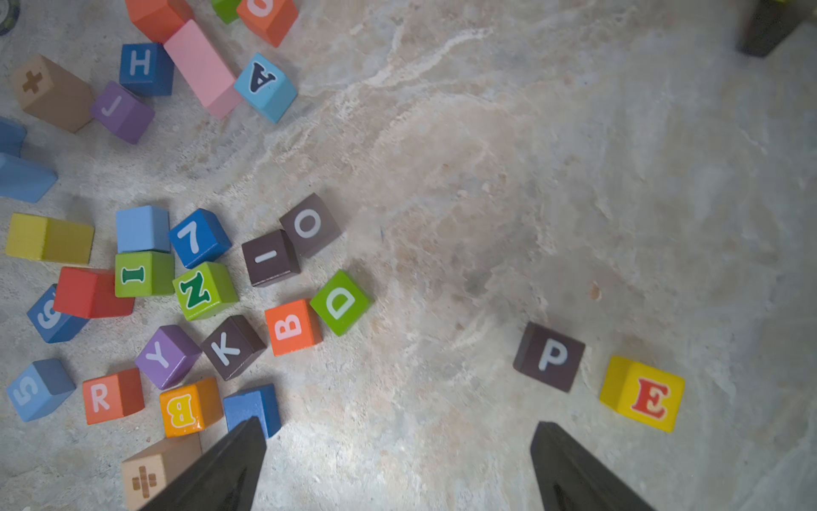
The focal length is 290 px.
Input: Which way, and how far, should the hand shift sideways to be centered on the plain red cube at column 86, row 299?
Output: Left by 21 cm
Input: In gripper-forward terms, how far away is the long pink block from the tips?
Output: 19 cm
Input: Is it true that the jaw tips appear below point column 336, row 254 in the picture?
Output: Yes
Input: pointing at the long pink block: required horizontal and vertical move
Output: Left by 15 cm; up by 12 cm
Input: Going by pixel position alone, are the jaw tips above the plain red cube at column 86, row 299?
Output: No
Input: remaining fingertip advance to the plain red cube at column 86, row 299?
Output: 10 cm
